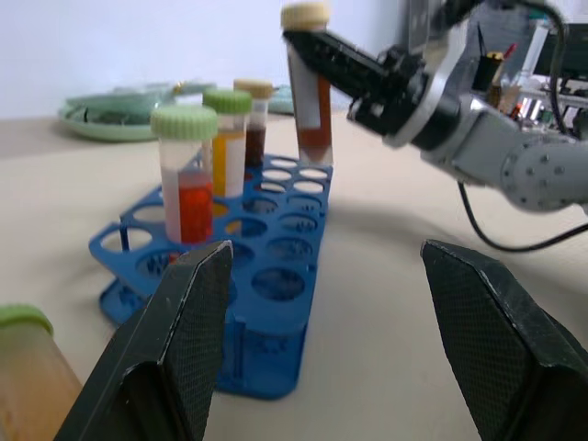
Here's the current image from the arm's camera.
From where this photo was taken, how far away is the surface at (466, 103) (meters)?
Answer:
0.274
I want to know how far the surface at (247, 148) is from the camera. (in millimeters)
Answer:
335
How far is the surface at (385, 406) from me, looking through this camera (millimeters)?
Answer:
177
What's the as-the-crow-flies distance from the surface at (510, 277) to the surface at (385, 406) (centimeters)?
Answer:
13.2
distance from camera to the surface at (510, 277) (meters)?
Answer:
0.072
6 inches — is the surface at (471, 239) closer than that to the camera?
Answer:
No
